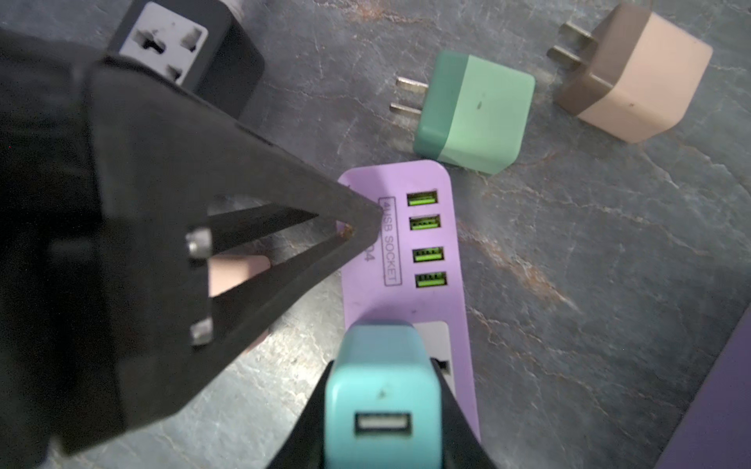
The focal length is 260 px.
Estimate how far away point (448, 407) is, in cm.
7.3
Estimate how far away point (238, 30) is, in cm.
12.6
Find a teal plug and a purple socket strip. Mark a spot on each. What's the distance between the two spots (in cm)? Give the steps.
Teal plug: at (382, 390), depth ≈ 6.3 cm
Purple socket strip: at (366, 296), depth ≈ 10.4 cm
Offset in the image plane ≈ 1.2 cm
Depth offset = 10.4 - 6.3 = 4.1 cm
Distance = √(offset in the image plane² + depth offset²) = √(1.2² + 4.1²) = 4.3 cm
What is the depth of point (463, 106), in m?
0.115
